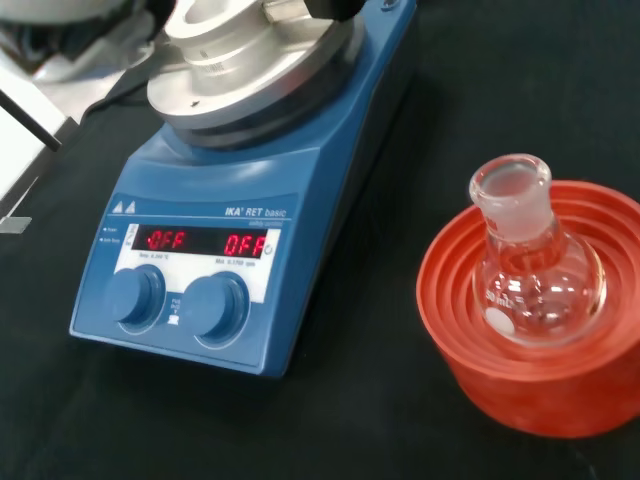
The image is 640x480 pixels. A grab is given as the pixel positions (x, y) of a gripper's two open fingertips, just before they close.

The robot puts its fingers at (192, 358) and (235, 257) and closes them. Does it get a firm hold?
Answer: Yes

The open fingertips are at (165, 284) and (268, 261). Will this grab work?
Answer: No

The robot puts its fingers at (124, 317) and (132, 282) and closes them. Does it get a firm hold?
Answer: No

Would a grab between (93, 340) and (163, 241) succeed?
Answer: Yes

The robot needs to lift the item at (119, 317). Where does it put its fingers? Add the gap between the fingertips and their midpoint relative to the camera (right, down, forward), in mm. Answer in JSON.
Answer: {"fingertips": [[115, 342], [152, 255]], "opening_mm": 53, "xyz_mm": [-107, 33, 351]}

